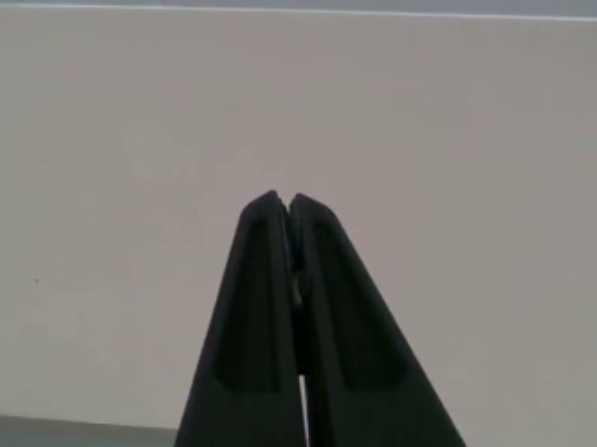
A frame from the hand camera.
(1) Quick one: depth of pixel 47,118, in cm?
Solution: ~53 cm
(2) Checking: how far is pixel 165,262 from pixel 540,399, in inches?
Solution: ~10 in
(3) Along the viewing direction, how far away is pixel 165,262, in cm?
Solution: ~40 cm
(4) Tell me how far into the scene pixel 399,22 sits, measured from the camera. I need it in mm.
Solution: ~703 mm
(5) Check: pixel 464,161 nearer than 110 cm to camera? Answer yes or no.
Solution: yes
